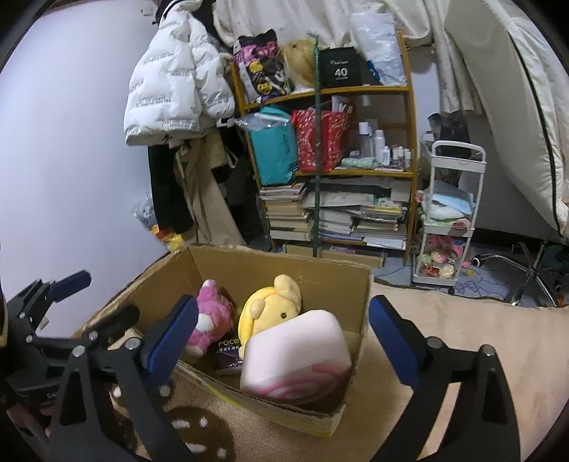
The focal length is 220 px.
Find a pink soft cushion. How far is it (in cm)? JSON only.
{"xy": [294, 355], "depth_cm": 12.2}
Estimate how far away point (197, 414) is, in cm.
17.4
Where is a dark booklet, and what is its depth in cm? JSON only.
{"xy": [229, 349], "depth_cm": 22.6}
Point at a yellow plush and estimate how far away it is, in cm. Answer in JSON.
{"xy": [274, 305], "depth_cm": 21.3}
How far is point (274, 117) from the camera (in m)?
0.77
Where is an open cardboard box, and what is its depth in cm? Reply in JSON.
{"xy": [284, 269], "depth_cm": 23.9}
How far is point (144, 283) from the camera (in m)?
0.23
